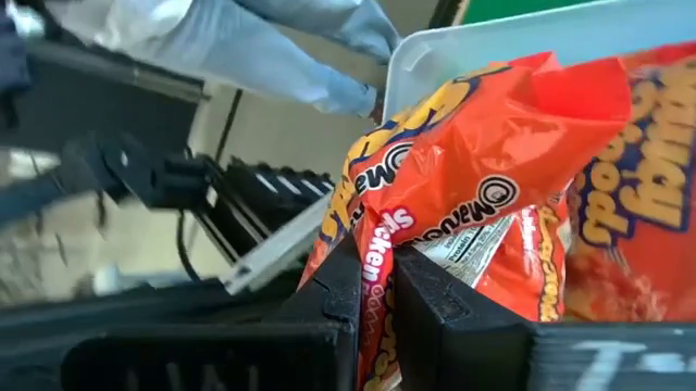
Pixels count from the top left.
From where the picture was taken, the red Maruchan packet near (477, 163) is about 3 inches away.
From where the picture was taken, the wrapper near (374, 244) is about 3 inches away.
From where the picture was taken, the spot at pixel (425, 230) is about 4 inches away.
From where the picture was taken, the spot at pixel (569, 122) is about 3 inches away.
